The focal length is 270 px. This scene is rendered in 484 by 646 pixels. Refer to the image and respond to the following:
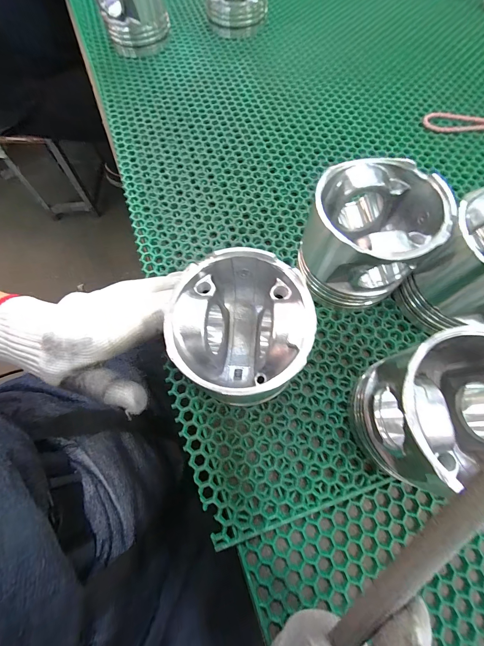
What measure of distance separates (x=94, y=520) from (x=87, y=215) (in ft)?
4.04

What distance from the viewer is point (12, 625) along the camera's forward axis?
0.14 metres

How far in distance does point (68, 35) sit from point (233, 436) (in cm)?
98.2

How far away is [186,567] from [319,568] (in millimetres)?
219

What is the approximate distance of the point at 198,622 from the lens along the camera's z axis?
297 millimetres

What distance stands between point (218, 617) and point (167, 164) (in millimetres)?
537

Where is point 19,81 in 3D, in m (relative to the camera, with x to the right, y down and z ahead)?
(-0.561, -0.609, 0.681)

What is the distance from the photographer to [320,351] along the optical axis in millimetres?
241

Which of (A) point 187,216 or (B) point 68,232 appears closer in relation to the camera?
(A) point 187,216

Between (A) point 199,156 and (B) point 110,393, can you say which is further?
(A) point 199,156

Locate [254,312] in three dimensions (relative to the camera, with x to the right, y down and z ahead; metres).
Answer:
(0.010, -0.009, 0.218)

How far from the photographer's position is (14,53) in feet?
2.07

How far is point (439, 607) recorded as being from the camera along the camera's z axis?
0.18 metres

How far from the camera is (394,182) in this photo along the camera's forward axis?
21.1 cm

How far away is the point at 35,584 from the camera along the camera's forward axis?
0.496 feet

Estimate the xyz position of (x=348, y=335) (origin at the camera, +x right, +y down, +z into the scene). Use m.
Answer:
(0.099, 0.012, 0.247)

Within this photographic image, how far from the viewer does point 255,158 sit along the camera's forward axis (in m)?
0.33

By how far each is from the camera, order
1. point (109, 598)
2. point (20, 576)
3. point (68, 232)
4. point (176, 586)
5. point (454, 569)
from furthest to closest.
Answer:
1. point (68, 232)
2. point (176, 586)
3. point (109, 598)
4. point (454, 569)
5. point (20, 576)

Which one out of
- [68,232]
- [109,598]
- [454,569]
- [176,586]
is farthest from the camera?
[68,232]

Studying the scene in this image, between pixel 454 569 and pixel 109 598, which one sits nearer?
pixel 454 569

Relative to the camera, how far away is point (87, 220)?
1.16 m

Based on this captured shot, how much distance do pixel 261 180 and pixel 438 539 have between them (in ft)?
1.10

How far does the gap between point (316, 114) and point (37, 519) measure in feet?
1.63
